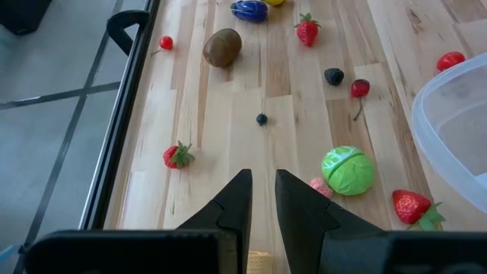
What is the position of the green ball relative to the gripper's fingertip point, as x, y, z in centimetres with camera axes x right, y down, z forward? (9.3, 0.9, 13.9)
Where does the red cherry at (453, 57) lie, in centimetres, relative to the point between the gripper's closed fingertips? Use camera axes x right, y down, z forward. (24.3, -11.8, 18.6)
